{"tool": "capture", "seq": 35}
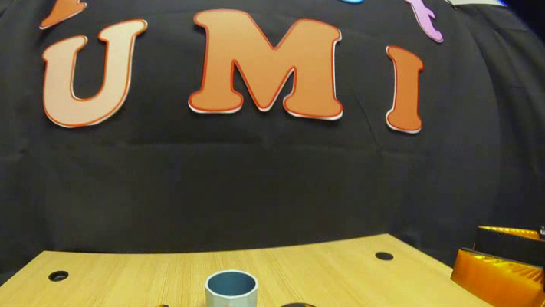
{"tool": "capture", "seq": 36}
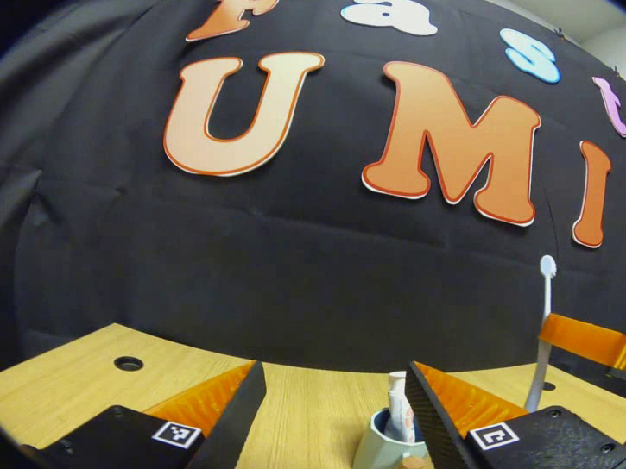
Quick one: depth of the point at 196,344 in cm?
About 50.9 cm

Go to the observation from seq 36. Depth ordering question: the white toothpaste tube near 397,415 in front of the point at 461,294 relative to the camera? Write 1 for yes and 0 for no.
1

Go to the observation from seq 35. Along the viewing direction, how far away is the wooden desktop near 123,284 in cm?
About 39.9 cm

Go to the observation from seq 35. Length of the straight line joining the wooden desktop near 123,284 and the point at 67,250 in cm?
About 27.0 cm

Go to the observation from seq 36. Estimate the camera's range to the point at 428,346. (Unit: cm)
About 49.4 cm

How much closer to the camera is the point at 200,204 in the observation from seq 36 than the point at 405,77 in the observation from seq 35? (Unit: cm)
19.7 cm

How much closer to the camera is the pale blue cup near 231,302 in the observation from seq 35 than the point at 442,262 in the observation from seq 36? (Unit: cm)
20.5 cm

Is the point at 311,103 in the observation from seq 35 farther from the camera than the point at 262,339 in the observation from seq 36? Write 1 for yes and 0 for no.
1

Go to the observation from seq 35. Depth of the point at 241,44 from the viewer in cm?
About 54.1 cm

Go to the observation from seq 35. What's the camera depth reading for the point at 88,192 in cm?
About 48.7 cm

